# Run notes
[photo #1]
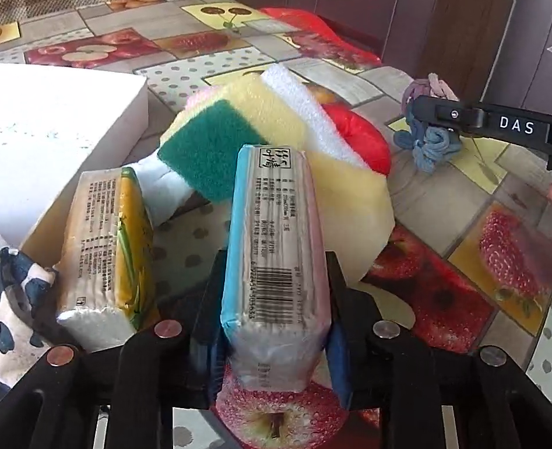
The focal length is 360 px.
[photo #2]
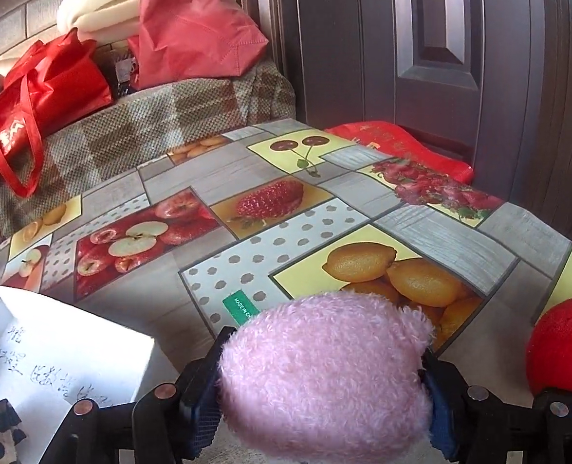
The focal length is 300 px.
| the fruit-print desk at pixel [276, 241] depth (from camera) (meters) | 0.246 |
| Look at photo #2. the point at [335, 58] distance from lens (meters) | 0.625 |
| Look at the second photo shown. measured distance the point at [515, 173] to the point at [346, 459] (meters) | 0.547 |
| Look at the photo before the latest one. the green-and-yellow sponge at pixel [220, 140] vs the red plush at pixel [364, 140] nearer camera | green-and-yellow sponge |
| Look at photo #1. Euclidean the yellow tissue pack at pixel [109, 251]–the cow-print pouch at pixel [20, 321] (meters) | 0.042 |
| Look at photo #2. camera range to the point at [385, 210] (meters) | 0.261 |
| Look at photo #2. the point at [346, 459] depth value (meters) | 0.064 |
